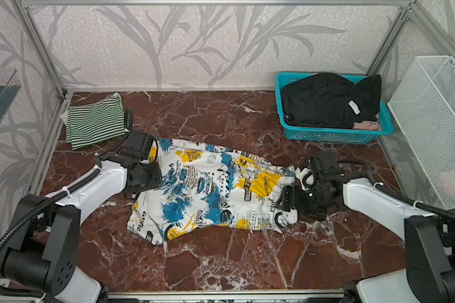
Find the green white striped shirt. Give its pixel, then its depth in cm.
(88, 124), 110.3 cm
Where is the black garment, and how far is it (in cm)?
(328, 101), 106.6 cm
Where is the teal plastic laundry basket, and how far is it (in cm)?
(366, 132), 103.0 cm
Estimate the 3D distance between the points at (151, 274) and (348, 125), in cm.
75.2
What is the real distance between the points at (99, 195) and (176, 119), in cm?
61.1
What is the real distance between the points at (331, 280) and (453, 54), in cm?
66.2
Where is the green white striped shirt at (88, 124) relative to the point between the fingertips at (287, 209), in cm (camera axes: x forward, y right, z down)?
19.3, -64.1, -24.1
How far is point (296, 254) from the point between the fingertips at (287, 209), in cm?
12.1
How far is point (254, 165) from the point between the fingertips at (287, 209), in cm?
15.8
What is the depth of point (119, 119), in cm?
111.0
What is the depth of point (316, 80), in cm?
115.0
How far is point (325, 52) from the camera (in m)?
1.16
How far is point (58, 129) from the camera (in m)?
1.14
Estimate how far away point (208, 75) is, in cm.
123.3
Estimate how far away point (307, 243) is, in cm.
86.8
